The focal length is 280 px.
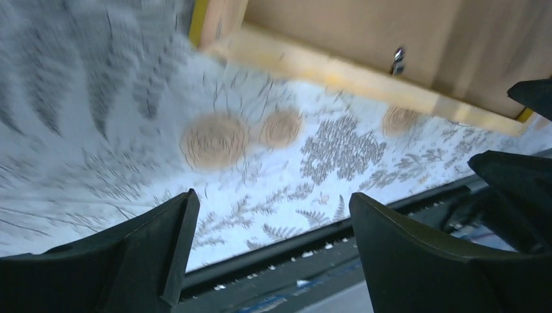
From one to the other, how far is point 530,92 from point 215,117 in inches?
9.34

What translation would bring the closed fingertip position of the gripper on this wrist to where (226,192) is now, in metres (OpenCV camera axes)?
(-0.031, 0.003, 0.037)

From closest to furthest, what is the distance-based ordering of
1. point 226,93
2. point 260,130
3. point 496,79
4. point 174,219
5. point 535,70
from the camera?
point 174,219
point 226,93
point 260,130
point 496,79
point 535,70

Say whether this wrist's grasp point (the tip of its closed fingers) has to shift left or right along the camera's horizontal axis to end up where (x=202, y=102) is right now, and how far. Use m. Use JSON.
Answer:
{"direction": "left", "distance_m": 0.036}

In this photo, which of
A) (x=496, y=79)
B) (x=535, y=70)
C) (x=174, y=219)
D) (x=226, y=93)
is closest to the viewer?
(x=174, y=219)

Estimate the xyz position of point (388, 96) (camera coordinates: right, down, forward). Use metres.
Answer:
(0.070, -0.040, 0.174)

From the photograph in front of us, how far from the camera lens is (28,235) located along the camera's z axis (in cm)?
14.5

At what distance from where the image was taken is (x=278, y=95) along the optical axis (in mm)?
160

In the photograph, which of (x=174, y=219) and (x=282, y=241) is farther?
(x=282, y=241)

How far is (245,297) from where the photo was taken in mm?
277

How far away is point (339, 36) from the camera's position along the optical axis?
0.153 meters

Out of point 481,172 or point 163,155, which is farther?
point 481,172

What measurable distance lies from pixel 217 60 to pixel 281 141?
0.067m

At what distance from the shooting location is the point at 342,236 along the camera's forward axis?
29.5 centimetres

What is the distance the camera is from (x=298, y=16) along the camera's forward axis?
0.454ft

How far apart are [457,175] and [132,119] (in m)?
0.341

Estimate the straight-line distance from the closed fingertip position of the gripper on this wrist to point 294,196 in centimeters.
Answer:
7.3

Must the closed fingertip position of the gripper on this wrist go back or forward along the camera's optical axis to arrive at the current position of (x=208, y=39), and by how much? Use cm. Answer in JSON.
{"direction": "back", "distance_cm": 4.0}

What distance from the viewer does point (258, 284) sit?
27.5cm

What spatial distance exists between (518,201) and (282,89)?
0.163 meters

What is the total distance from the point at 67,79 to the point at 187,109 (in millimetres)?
50

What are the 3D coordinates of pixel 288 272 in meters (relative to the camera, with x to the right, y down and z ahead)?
(0.011, 0.114, 0.284)

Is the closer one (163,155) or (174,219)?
(174,219)

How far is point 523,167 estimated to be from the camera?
160 mm

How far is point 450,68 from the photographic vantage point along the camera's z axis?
0.202 m

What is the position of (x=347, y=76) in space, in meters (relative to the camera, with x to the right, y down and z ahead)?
(0.038, -0.045, 0.151)

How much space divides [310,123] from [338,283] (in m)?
0.255
